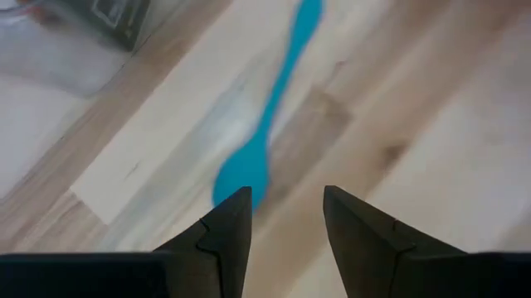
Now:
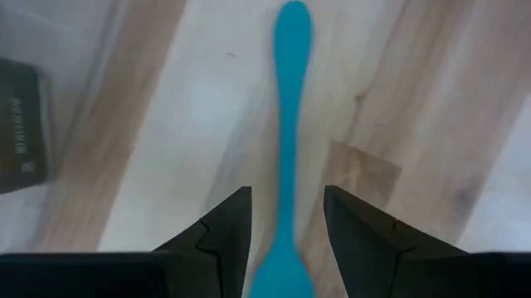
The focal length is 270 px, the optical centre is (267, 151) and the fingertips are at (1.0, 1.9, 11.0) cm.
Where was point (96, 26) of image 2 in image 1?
out of view
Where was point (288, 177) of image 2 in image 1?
[277, 98]
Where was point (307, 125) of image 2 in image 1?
[300, 69]
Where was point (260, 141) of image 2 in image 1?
[267, 70]
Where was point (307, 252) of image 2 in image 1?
[274, 151]
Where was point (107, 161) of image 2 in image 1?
[170, 54]
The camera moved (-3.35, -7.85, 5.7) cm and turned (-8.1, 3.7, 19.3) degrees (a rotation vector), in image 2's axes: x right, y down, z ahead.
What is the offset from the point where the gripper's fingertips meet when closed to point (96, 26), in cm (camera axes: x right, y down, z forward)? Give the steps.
In image 1: out of view, so can't triangulate
Depth ≈ 12.8 cm
Right of the camera = (x − centre x) × depth / focal length = (96 − 267) × 12.8 / 270 = -8.1 cm
Down from the camera = (y − centre y) × depth / focal length = (26 − 151) × 12.8 / 270 = -5.9 cm
From the fingertips = (right, down, depth) − fingertips = (-8.1, -5.9, 12.8) − (1.0, 1.9, 11.0) = (-9.1, -7.8, 1.8) cm
Between the fingers? no
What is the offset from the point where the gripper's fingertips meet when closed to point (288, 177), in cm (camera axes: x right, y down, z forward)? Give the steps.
In image 1: (277, 98)
Lens distortion: small
Corrected for the turn = (277, 98) rotated by (8.1, -3.7, -19.3) degrees = (235, 60)
Shift in y = 60 − 177 = -117 px
Pixels from centre = 60 − 151 = -91 px
Depth = (focal length × move down − pixels from centre × move ahead) / shift = (270 × (-7.85) − (-91) × 5.7) / (-117) = (-2119.5 − (-518.7)) / (-117) = -1600.8 / (-117) = 13.7 cm
Right of the camera = (x − centre x) × depth / focal length = (288 − 267) × 13.7 / 270 = 1.1 cm
Down from the camera = (y − centre y) × depth / focal length = (177 − 151) × 13.7 / 270 = 1.3 cm
From the fingertips = (right, down, depth) − fingertips = (1.1, 1.3, 13.7) − (1.0, 1.9, 11.0) = (0.1, -0.6, 2.7) cm
Between the fingers? no
